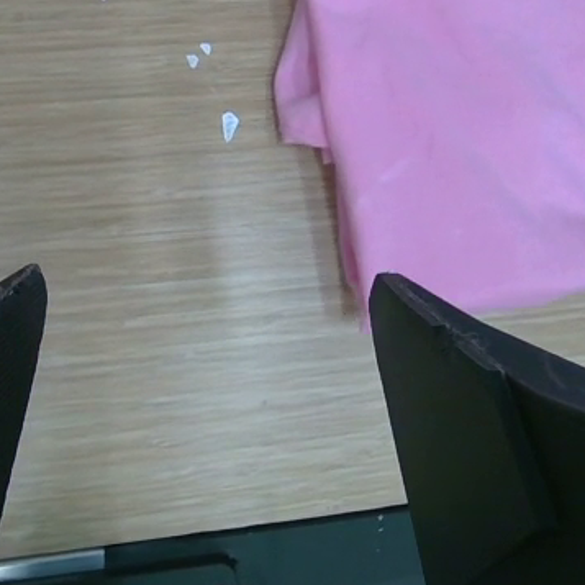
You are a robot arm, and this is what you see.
Relative to the jaws, the side-to-side position of the pink cloth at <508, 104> is 0.157 m right.
Only counting the approach direction, the small white scrap at <231, 122> is forward of the fingertip plane by 0.185 m.
In the gripper's forward direction, the gap from the tips to the pink cloth measures 0.182 m.
